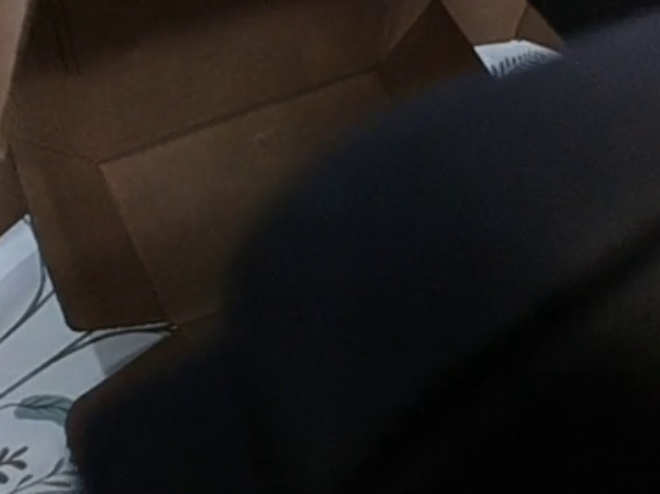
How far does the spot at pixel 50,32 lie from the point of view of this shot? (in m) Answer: Estimated at 0.135 meters.
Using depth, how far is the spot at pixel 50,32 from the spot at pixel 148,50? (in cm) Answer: Roughly 3.1 centimeters.
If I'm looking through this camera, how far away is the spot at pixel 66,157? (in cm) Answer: Depth: 16.8 centimeters.
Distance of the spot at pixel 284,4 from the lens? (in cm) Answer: About 17.1 centimeters.
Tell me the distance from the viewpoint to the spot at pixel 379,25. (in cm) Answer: About 19.9 centimeters.
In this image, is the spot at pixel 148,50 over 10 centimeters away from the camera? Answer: Yep.
